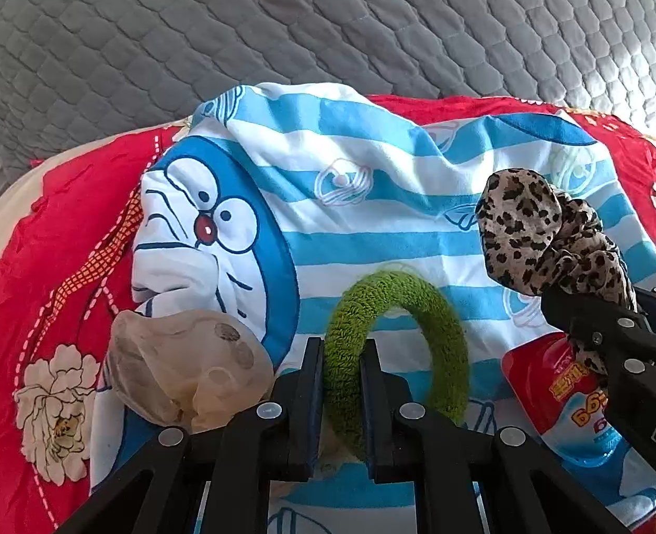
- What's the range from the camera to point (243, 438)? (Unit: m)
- The depth is 0.068 metres.
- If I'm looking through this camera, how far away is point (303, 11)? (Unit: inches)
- I'd estimate 12.0 inches.
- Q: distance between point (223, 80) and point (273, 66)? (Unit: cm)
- roughly 6.8 centimetres
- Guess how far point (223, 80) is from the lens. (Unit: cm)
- That's 35.6 centimetres.
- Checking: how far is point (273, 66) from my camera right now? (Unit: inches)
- That's 14.0 inches.
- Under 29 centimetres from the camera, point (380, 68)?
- Nope
